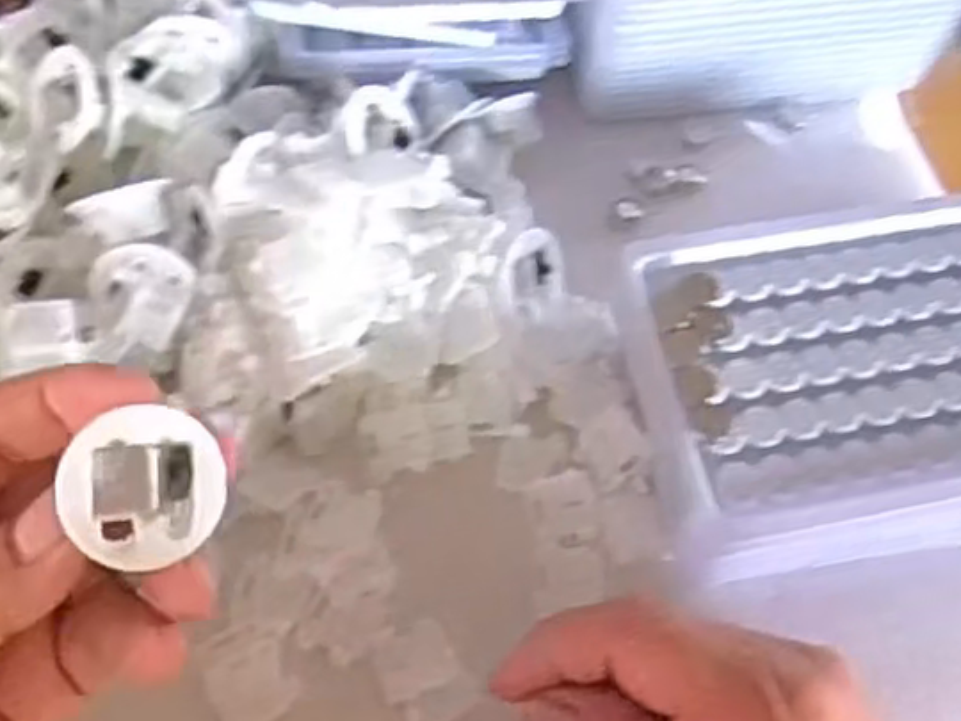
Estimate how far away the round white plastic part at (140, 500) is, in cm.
24.6
